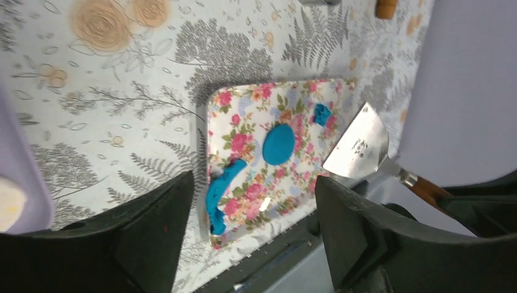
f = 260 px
**Question:** Would denying that the dough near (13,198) is to the right of the round blue dumpling wrapper be a mistake?
**Answer:** No

**Question:** Were the dough moved across to the gripper's other side, would it appear right of the gripper in the image?
**Answer:** Yes

